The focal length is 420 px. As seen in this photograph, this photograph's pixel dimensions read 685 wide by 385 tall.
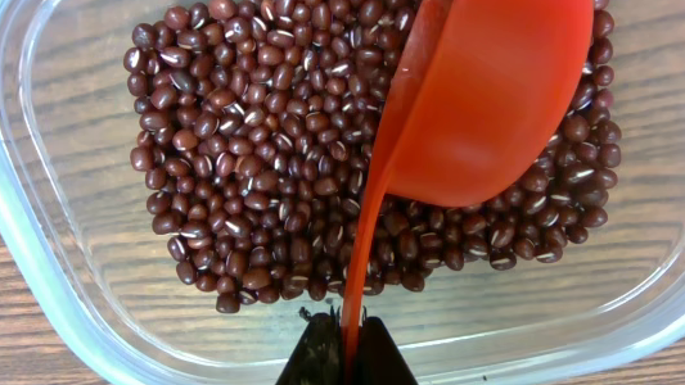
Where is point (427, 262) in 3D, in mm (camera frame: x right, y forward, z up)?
(25, 121, -20)

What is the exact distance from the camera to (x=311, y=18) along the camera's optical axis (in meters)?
0.117

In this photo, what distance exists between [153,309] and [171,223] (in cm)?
8.2

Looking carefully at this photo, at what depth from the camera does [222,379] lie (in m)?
0.197

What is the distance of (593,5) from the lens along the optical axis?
107mm

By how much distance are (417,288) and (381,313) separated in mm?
63

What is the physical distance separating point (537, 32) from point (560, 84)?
0.048ft

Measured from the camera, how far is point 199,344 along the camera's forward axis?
0.191 metres

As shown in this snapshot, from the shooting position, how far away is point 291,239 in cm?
12.8

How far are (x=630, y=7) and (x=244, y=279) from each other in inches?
6.04

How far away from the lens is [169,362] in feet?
0.641

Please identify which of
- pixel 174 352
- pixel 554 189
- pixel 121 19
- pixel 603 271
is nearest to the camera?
pixel 554 189

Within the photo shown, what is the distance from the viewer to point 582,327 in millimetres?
177

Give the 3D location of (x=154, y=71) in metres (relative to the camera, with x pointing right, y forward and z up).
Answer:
(-0.053, 0.119, 0.035)

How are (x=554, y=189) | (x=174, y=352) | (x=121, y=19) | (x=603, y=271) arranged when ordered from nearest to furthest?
(x=554, y=189), (x=121, y=19), (x=603, y=271), (x=174, y=352)

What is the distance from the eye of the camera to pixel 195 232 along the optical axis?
0.126 metres

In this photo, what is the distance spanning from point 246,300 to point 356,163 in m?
0.054

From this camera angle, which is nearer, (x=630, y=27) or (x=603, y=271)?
(x=630, y=27)

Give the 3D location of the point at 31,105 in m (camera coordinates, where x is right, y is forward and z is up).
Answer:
(-0.116, 0.158, 0.032)

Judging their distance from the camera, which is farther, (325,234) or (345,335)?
(325,234)

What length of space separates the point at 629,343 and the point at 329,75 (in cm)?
10.0

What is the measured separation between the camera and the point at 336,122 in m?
0.120

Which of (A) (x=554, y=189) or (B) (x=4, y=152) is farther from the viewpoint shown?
(A) (x=554, y=189)
